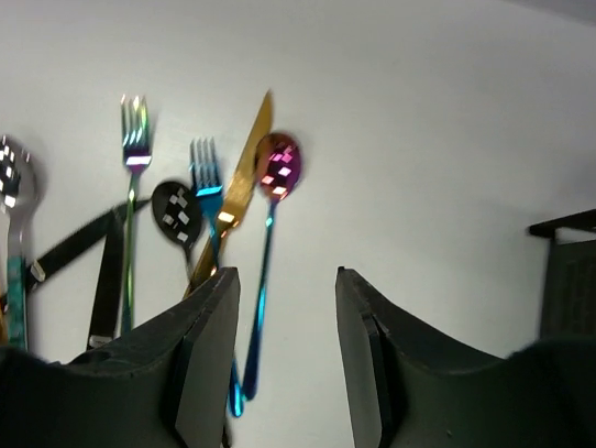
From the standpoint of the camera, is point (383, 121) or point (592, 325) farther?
point (383, 121)

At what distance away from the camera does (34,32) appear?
1.207 ft

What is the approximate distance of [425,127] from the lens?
0.361 m

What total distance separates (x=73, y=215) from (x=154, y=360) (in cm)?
32.1

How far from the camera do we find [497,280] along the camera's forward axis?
34.5 centimetres

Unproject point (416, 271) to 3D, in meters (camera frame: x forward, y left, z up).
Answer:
(0.345, -0.093, -0.037)

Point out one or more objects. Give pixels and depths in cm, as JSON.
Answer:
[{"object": "magenta spoon", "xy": [278, 165], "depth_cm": 33.2}, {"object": "black spoon", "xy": [172, 205], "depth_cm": 33.2}, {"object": "gold knife", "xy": [240, 185], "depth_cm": 35.0}, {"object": "blue fork", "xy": [205, 168], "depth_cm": 35.1}]

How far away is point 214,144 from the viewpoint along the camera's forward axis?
0.356 meters

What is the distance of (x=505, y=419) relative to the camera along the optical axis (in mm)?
38

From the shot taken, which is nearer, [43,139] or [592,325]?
[592,325]

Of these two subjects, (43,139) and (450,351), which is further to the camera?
(43,139)

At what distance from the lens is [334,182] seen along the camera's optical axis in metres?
0.354

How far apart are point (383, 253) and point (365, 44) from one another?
179 millimetres

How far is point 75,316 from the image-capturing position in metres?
0.336

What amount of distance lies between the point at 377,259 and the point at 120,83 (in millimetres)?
262

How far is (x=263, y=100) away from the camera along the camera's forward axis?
36.2 centimetres

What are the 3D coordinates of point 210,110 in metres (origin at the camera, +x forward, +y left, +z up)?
(0.360, 0.074, 0.095)

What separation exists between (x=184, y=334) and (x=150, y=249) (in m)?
0.274
